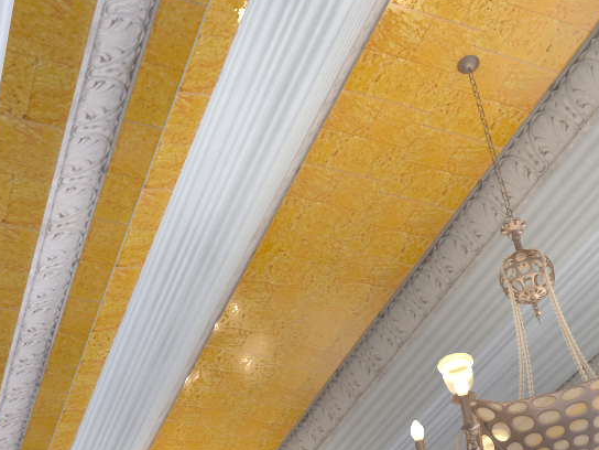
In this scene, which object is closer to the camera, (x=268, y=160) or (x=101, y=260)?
(x=101, y=260)

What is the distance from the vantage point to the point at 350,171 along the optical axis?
472 cm

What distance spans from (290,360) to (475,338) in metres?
1.26

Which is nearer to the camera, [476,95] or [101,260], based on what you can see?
[101,260]

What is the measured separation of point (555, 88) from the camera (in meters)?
4.45

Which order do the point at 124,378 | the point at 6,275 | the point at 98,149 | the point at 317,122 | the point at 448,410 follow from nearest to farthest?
the point at 98,149, the point at 6,275, the point at 317,122, the point at 124,378, the point at 448,410

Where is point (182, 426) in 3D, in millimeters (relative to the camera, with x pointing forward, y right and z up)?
(6281, -798, -1345)

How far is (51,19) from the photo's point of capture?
2604mm

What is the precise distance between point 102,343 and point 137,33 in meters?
1.77

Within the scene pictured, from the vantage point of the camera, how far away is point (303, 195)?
4.81 metres

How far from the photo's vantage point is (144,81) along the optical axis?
2.90 m

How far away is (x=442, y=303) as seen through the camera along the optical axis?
520cm

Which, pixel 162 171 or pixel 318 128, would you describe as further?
pixel 318 128

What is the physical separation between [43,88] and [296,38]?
3.55ft

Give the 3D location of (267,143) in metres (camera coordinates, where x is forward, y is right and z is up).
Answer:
(3.88, -0.13, 0.30)

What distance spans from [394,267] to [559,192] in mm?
1069

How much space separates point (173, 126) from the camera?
3.29 meters

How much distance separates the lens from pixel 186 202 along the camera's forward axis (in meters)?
4.02

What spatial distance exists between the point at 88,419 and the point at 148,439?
3.34 ft

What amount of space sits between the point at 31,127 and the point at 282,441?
164 inches

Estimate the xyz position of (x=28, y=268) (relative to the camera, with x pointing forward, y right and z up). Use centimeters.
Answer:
(328, -94, -15)

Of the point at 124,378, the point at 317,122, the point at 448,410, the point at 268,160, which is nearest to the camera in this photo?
the point at 268,160

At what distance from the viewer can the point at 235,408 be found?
6182mm
